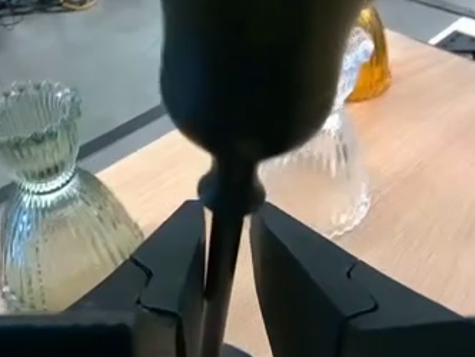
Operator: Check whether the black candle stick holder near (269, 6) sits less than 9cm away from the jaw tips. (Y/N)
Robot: Y
